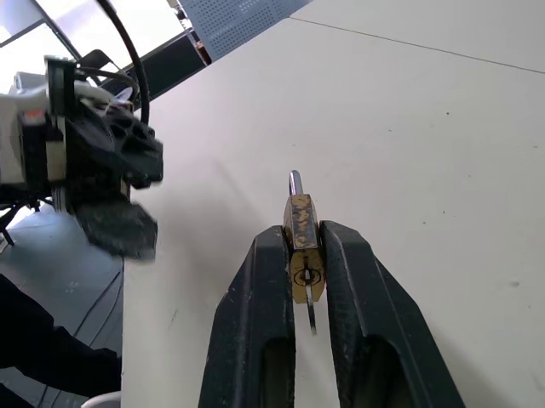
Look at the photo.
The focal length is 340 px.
**Question:** So how far away from us is the spot at pixel <49, 73> in this picture? Tell me briefly.
**Answer:** Roughly 0.162 meters.

**Question:** How far is the spot at pixel <125, 300> from where the picture was taken? Tell me briefly.
**Answer:** Maybe 0.290 meters.

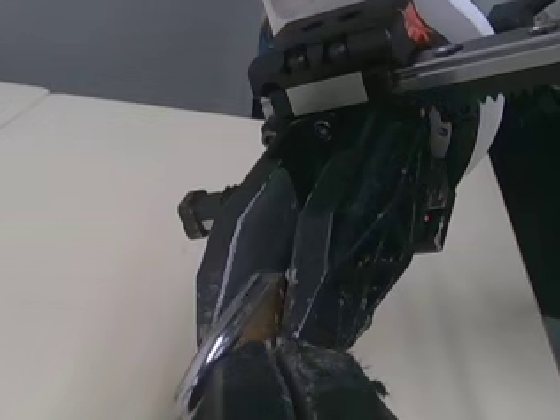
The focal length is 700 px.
**Question:** So how far away from us is the spot at pixel <291, 126> in this picture? Tell me briefly.
**Answer:** Roughly 0.160 meters.

**Question:** How far is the spot at pixel <431, 236> from where the picture was taken? Tell me briefly.
**Answer:** Maybe 0.159 meters.

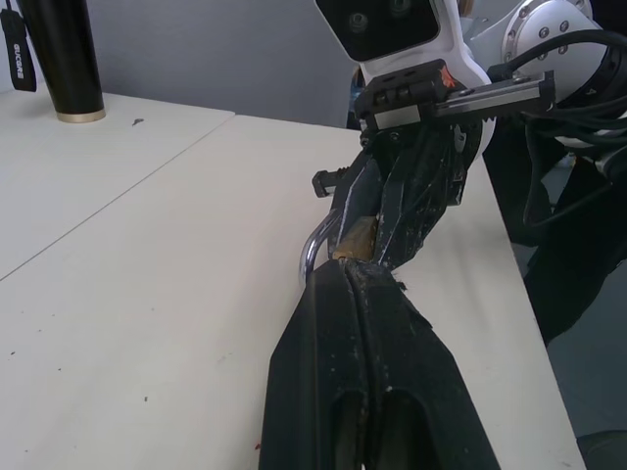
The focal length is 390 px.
**Question:** So how far away from us is the spot at pixel <97, 77> in this picture? Tell me briefly.
**Answer:** Roughly 0.559 meters.

**Question:** How far is the spot at pixel <47, 239> from where the picture was taken? Tell me briefly.
**Answer:** Maybe 0.330 meters.

